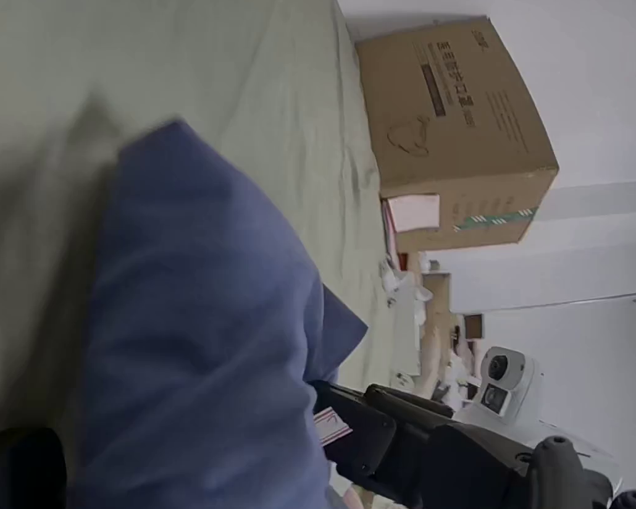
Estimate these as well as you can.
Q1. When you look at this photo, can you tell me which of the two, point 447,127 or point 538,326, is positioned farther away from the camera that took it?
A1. point 538,326

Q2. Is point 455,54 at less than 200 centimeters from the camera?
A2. yes

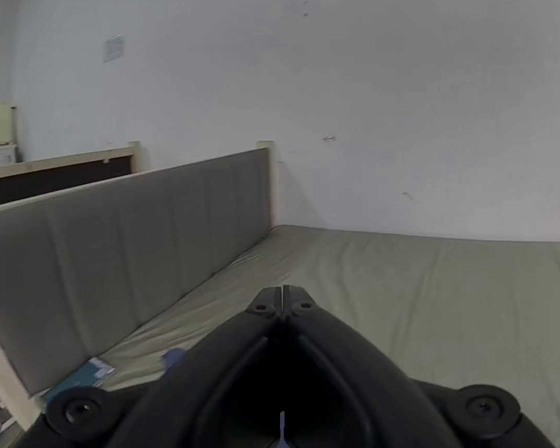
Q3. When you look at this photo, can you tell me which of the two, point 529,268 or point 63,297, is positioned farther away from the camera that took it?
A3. point 529,268

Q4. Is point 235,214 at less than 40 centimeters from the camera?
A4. no

